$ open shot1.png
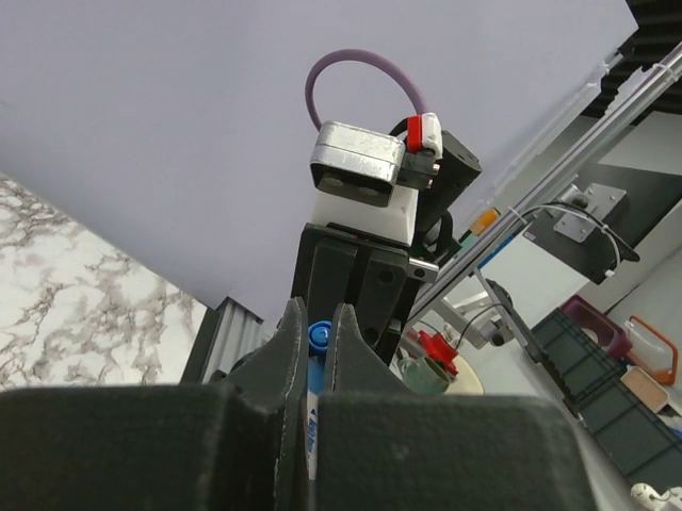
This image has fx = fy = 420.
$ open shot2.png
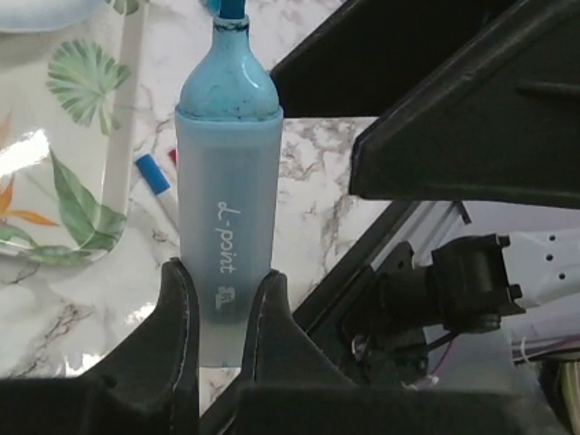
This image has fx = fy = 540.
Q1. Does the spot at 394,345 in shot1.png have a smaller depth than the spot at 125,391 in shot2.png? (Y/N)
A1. N

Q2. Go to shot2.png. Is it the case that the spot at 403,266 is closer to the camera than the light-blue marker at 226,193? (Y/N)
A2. N

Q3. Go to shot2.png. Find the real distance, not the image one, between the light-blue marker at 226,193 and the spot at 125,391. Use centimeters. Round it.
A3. 6

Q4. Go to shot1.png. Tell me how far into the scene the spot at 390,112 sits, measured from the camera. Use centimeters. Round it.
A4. 75

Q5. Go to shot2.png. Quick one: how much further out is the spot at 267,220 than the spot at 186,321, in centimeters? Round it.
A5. 3

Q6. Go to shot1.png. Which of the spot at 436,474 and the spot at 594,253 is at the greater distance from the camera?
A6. spot at 594,253

